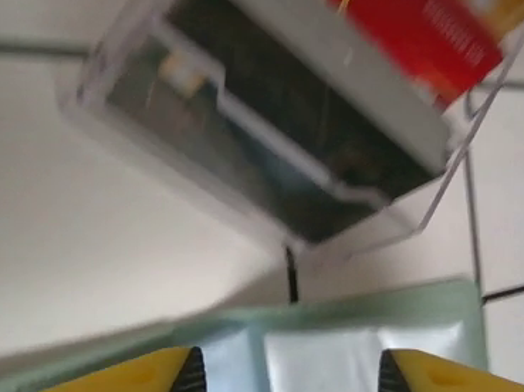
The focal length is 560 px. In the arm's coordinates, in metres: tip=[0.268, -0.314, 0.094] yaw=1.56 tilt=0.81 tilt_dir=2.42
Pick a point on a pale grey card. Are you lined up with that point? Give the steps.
Pale grey card: pixel (329, 67)
Going straight down, the gripper lands at: (122, 314)
Offset right in the image ~ 0.032 m
Offset up in the image ~ 0.065 m
Image right, in the arm's axes = (cos(yaw), sin(yaw)) = (cos(1.56), sin(1.56)) = (0.011, 1.000)
Image up, in the arm's axes = (-sin(yaw), cos(yaw)) = (-1.000, 0.011)
Move = offset right * image right + offset up * image up = 0.032 * (0.011, 1.000) + 0.065 * (-1.000, 0.011) = (-0.065, 0.033) m
Target = tip + move = (0.268, -0.314) + (-0.065, 0.033) = (0.203, -0.281) m
Length of the move = sqrt((-0.065)**2 + 0.033**2) = 0.073 m
Lined up (within 0.02 m)? 0.073 >= 0.02, so no
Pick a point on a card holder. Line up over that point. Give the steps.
Card holder: pixel (273, 116)
Going straight down, the gripper lands at: (122, 314)
Offset right in the image ~ 0.026 m
Offset up in the image ~ 0.054 m
Image right, in the arm's axes = (cos(yaw), sin(yaw)) = (cos(1.56), sin(1.56)) = (0.011, 1.000)
Image up, in the arm's axes = (-sin(yaw), cos(yaw)) = (-1.000, 0.011)
Move = offset right * image right + offset up * image up = 0.026 * (0.011, 1.000) + 0.054 * (-1.000, 0.011) = (-0.054, 0.027) m
Target = tip + move = (0.268, -0.314) + (-0.054, 0.027) = (0.214, -0.287) m
Length of the move = sqrt((-0.054)**2 + 0.027**2) = 0.060 m
Lined up before the move (within 0.02 m)? 0.060 >= 0.02, so no
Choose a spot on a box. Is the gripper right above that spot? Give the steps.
Box: pixel (159, 95)
Going straight down, the gripper lands at: (122, 314)
Offset right in the image ~ 0.000 m
Offset up in the image ~ 0.061 m
Image right, in the arm's axes = (cos(yaw), sin(yaw)) = (cos(1.56), sin(1.56)) = (0.011, 1.000)
Image up, in the arm's axes = (-sin(yaw), cos(yaw)) = (-1.000, 0.011)
Move = offset right * image right + offset up * image up = 0.000 * (0.011, 1.000) + 0.061 * (-1.000, 0.011) = (-0.061, 0.001) m
Target = tip + move = (0.268, -0.314) + (-0.061, 0.001) = (0.207, -0.313) m
Length of the move = sqrt((-0.061)**2 + 0.001**2) = 0.061 m
Lined up (within 0.02 m)? 0.061 >= 0.02, so no
